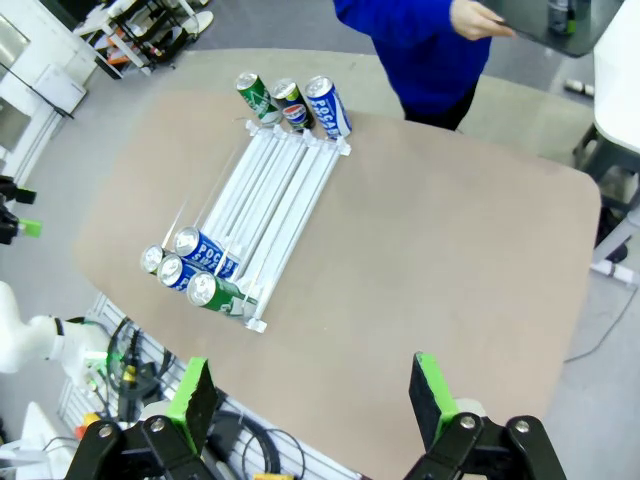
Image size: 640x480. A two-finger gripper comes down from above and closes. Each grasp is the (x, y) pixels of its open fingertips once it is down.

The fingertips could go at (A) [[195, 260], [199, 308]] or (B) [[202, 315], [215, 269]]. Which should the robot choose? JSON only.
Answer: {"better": "B", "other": "blocked"}

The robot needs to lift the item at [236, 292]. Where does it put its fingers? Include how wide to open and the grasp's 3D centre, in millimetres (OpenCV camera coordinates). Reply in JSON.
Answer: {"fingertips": [[207, 267], [220, 319]], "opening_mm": 89, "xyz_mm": [-162, 65, 531]}

